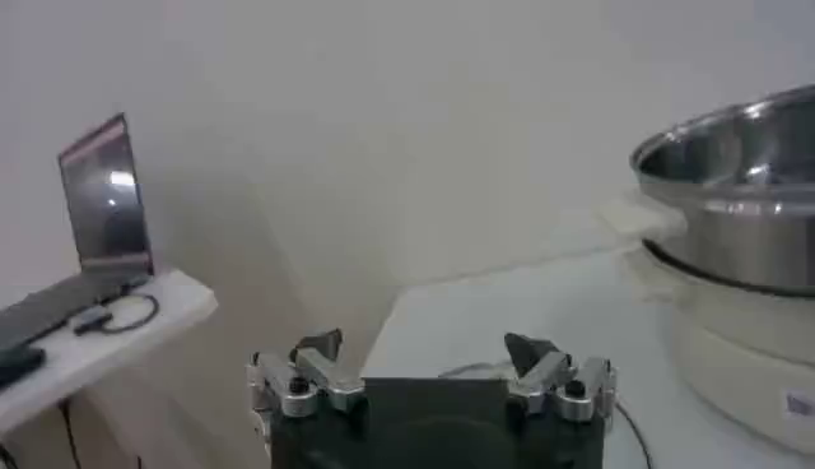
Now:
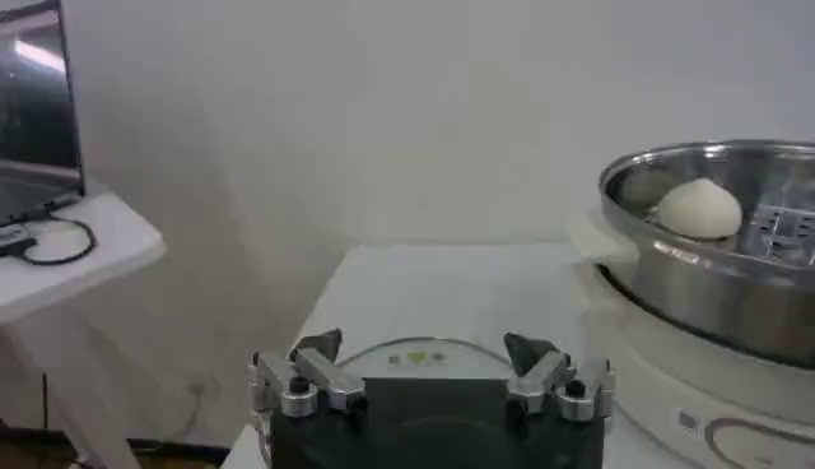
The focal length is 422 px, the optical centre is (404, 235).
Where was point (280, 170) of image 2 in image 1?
[325, 226]
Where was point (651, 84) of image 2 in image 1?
[676, 66]
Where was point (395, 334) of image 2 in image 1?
[454, 366]
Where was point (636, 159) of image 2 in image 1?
[669, 136]
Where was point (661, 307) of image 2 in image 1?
[728, 274]
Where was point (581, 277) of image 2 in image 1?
[633, 264]
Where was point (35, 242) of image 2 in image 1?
[111, 317]
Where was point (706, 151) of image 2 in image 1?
[746, 112]
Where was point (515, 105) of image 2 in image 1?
[538, 117]
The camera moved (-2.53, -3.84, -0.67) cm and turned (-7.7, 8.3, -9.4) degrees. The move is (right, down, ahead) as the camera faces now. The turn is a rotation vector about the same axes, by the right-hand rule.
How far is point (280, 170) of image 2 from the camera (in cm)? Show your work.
Same point in image 1: (325, 226)
Lens distortion: small
Without the rotation = (325, 226) rotated by (7.7, -8.3, 9.4) degrees = (266, 149)
Parallax in y = 149 − 170 = -21 px
Pixels from centre = 149 − 235 = -86 px
Depth = (focal length × move down − pixels from centre × move ahead) / parallax = (422 × (-3.84) − (-86) × (-0.67)) / (-21) = (-1620.48 − 57.62) / (-21) = -1678.1 / (-21) = 79.9 cm
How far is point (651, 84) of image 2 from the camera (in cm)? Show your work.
Same point in image 1: (676, 66)
Lens distortion: small
Without the rotation = (676, 66) rotated by (7.7, -8.3, 9.4) degrees = (635, 56)
Parallax in y = 56 − 84 = -28 px
Pixels from centre = 56 − 235 = -179 px
Depth = (focal length × move down − pixels from centre × move ahead) / parallax = (422 × (-3.84) − (-179) × (-0.67)) / (-28) = (-1620.48 − 119.93) / (-28) = -1740.41 / (-28) = 62.2 cm
